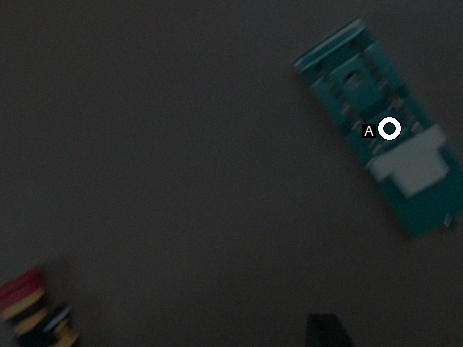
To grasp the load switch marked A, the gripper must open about 1.7 inches.
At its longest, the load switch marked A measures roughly 4.8 inches.
